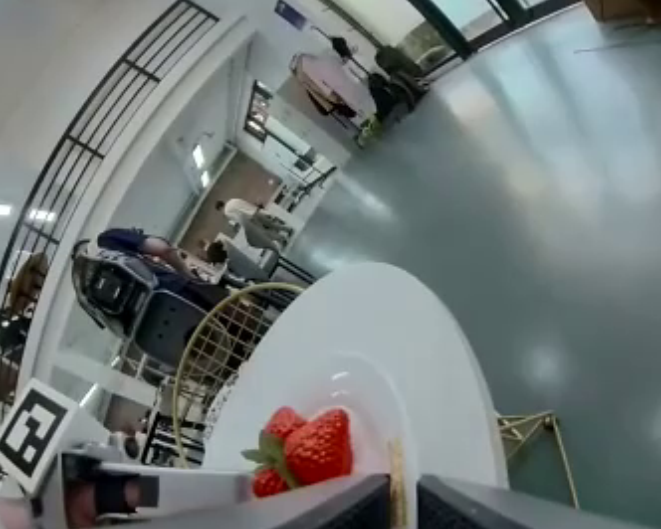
Estimate the distance that separates the surface at [409, 243] and the surface at [464, 88]. Round it.
1.8 m
Estimate the distance that separates the surface at [267, 82] and the surface at [450, 400]. Round it.
6.1 m
Estimate the distance that separates the surface at [486, 176] and the surface at [480, 221]. Round it.
0.3 m
Along the viewing direction, how far away is the surface at [409, 243]? Round it.
1.7 m
How much distance separates the camera from the surface at [267, 82]? Round it.
5.1 m
